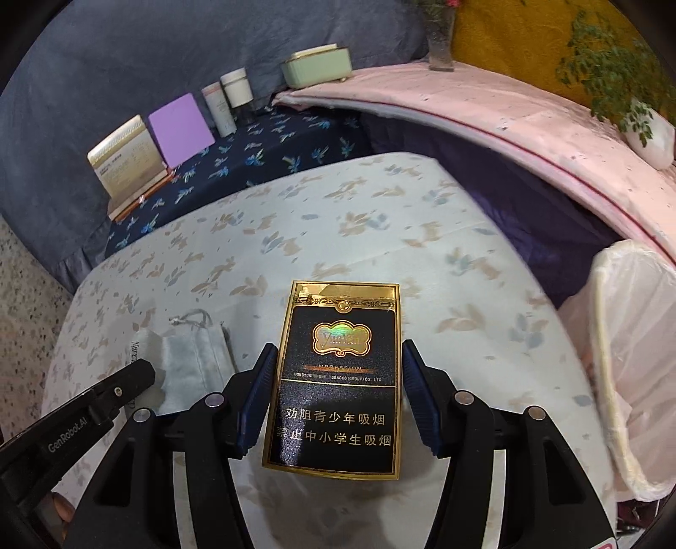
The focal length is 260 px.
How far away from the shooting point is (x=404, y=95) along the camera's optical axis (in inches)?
14.30

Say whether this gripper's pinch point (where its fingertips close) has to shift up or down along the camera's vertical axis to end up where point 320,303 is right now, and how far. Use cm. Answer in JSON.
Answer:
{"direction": "up", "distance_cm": 2.7}

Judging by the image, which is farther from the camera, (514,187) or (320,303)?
(514,187)

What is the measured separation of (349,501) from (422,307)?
0.129 m

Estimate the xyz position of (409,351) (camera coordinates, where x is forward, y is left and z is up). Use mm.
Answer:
(103, -29, -28)

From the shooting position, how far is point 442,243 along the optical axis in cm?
19.8

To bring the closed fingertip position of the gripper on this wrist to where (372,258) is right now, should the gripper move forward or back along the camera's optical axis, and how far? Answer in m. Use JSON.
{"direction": "forward", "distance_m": 0.073}

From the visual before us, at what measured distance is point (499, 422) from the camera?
0.064 m

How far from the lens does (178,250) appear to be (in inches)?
10.89

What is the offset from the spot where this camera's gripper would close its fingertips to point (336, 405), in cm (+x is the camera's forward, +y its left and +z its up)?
(-3.2, 0.2, -1.2)

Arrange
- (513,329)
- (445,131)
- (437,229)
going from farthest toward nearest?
(445,131), (437,229), (513,329)

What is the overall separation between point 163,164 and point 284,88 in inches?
18.49

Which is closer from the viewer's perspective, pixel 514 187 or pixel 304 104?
pixel 514 187

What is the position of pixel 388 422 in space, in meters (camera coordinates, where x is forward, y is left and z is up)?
(0.090, -0.019, -0.054)

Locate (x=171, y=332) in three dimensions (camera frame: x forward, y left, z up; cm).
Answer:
(19.9, 15.2, -4.4)

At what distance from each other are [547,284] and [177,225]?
730mm

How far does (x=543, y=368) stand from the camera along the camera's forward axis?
0.119m

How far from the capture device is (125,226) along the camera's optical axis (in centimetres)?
46.1

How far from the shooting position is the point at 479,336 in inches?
5.73

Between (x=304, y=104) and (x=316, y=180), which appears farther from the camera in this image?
(x=304, y=104)

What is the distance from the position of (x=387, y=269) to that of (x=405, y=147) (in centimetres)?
52.8

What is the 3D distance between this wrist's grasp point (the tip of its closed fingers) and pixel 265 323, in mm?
79

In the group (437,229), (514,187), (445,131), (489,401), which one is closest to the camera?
(489,401)

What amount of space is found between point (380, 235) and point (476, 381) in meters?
0.138

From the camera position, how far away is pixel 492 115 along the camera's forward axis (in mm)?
264

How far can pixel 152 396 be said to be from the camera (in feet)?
0.412

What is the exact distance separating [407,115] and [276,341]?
1.317 ft
